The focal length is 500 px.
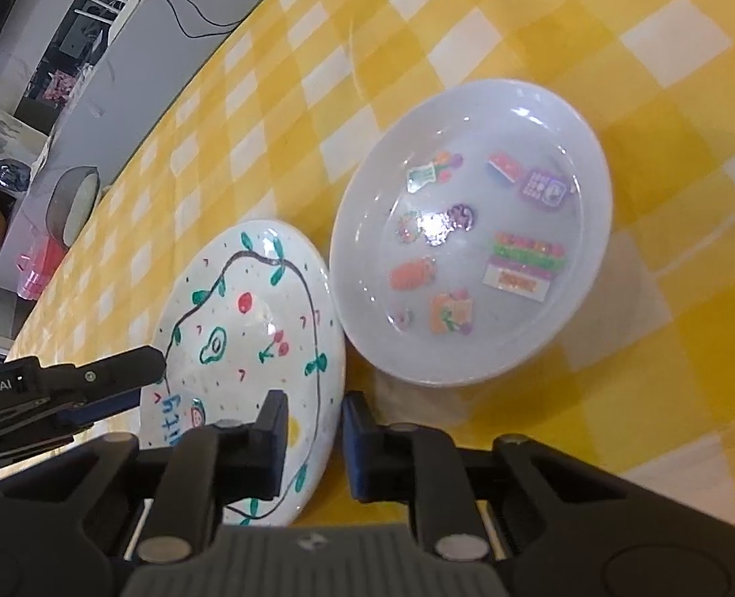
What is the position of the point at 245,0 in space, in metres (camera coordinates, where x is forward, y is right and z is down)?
(1.324, -0.353, -0.910)

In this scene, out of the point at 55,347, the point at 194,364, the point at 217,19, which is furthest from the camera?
the point at 217,19

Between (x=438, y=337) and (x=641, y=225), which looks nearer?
(x=641, y=225)

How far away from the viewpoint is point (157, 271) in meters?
0.312

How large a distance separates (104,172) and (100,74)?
0.454m

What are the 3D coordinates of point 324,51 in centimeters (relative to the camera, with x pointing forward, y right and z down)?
(25.0, -2.1, -13.3)

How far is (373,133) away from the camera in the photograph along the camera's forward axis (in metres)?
0.206

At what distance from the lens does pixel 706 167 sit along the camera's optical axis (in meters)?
0.112

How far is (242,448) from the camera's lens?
93mm

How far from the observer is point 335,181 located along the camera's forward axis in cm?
21.3

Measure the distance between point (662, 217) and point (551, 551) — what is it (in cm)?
9.9

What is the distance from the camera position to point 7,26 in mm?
1306

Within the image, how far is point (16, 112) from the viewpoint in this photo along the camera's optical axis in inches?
64.47

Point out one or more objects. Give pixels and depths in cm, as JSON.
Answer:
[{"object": "white sticker-decorated plate", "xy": [472, 233], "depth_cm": 15.6}, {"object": "painted plate", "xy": [248, 341], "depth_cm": 21.4}]

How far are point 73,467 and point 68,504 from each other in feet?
0.050

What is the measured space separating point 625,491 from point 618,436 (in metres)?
0.051

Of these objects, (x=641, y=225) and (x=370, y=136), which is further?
(x=370, y=136)

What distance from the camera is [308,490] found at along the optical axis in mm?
159
